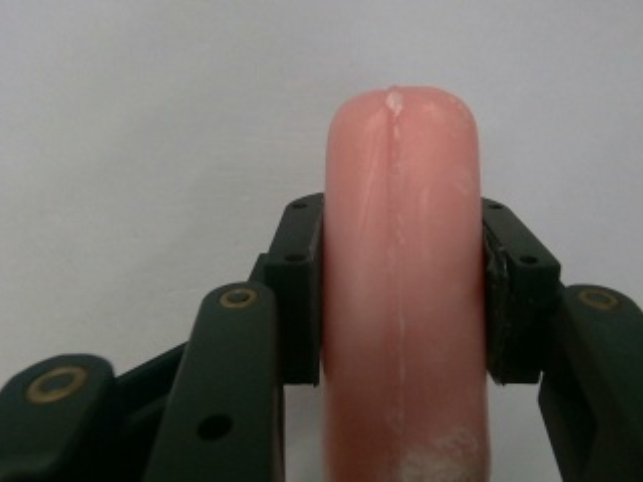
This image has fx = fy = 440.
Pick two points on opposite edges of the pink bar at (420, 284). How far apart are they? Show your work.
Actual span ~ 2.8 cm
Edges: (324, 286), (481, 283)
Apparent span = sqrt((481 - 324)**2 + (286 - 283)**2) = 157 px
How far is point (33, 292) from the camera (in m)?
0.12
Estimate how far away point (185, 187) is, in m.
0.13
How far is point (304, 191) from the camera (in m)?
0.14
